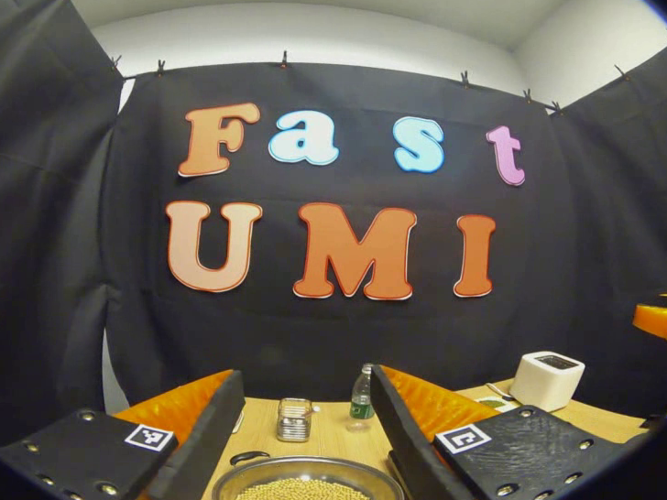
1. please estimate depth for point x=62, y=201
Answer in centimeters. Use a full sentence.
Point x=62, y=201 sits 65.3 cm from the camera.
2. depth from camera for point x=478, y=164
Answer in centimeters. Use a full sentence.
The z-distance from the camera to point x=478, y=164 is 94.9 cm.
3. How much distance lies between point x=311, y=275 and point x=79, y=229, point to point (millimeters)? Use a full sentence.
The segment joining point x=311, y=275 and point x=79, y=229 has a length of 842 mm.
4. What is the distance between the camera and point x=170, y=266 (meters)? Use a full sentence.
Along the camera's viewing axis, point x=170, y=266 is 0.845 m out.
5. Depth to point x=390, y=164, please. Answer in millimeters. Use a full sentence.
From the viewpoint of this photo, point x=390, y=164 is 924 mm away.
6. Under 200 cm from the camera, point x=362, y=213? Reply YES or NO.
YES.
